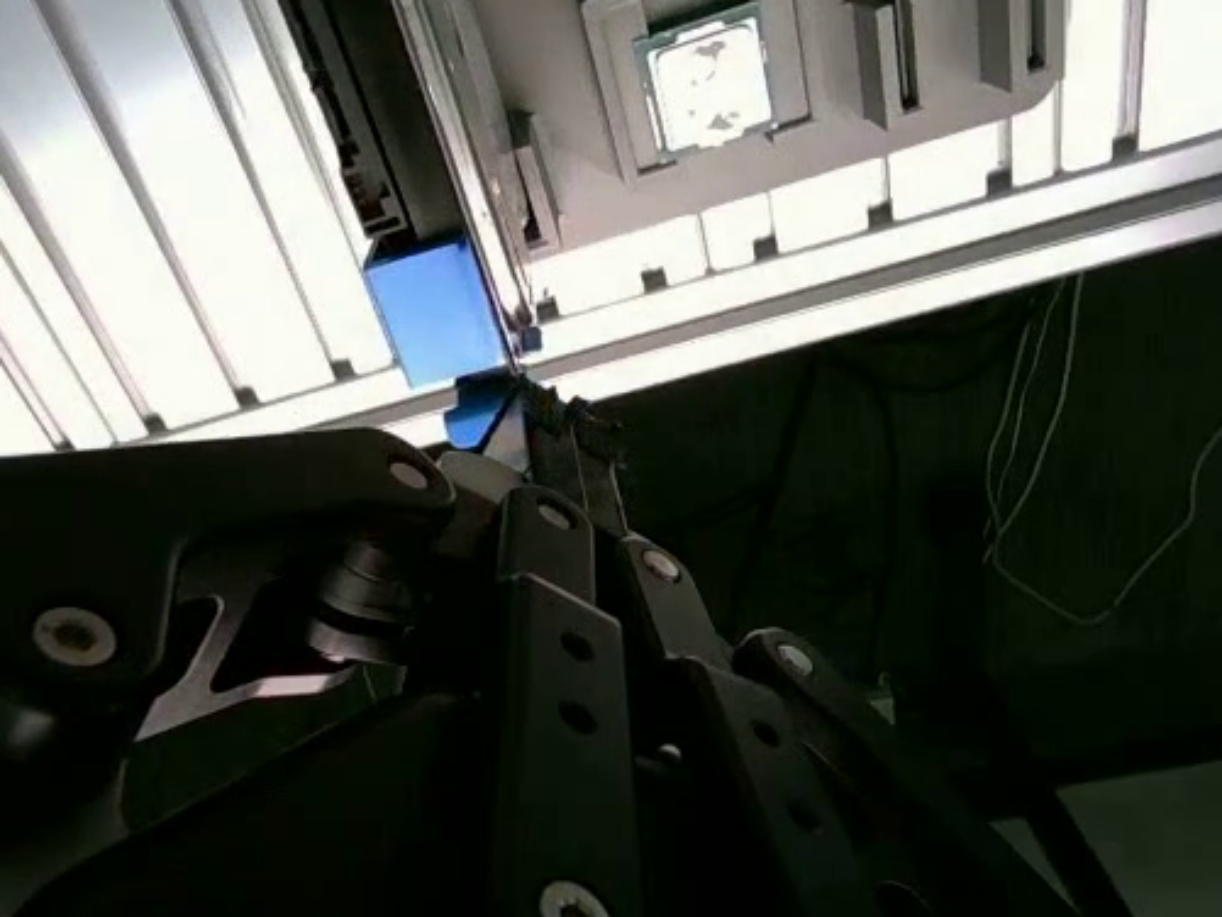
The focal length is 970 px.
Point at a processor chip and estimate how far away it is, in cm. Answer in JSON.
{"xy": [703, 67], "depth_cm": 28.6}
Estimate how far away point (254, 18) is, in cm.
29.7
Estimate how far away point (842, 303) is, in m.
0.35
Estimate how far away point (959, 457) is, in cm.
133.7
